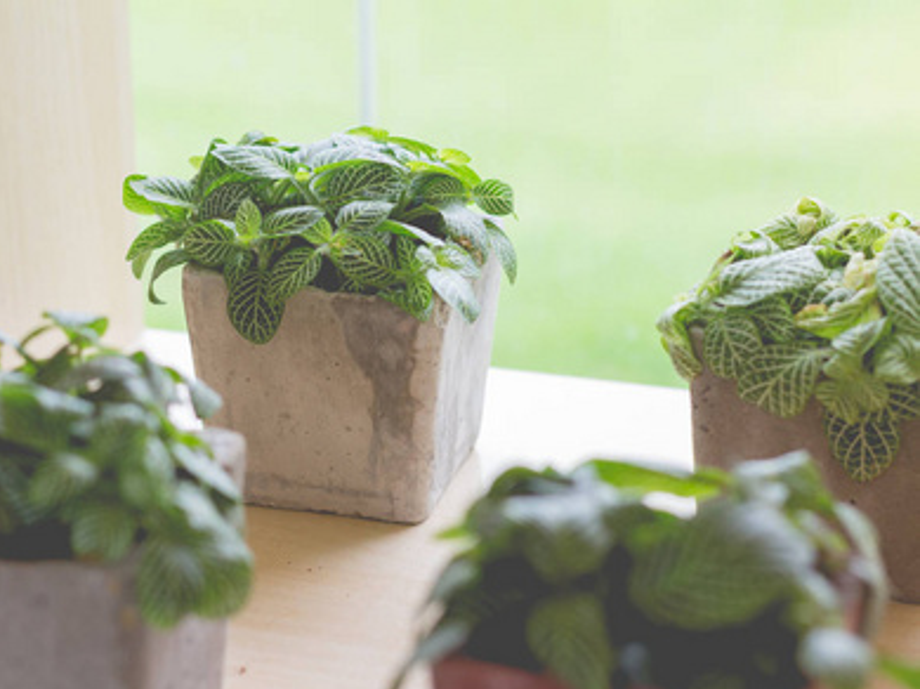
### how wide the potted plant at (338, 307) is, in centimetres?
about 15.0 centimetres

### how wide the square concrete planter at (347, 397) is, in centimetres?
about 10.4 centimetres

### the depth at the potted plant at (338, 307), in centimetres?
about 68.6 centimetres

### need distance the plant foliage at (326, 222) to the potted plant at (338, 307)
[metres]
about 0.030 metres

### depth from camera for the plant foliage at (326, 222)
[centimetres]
about 68.5 centimetres

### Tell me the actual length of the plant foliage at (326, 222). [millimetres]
about 139 millimetres

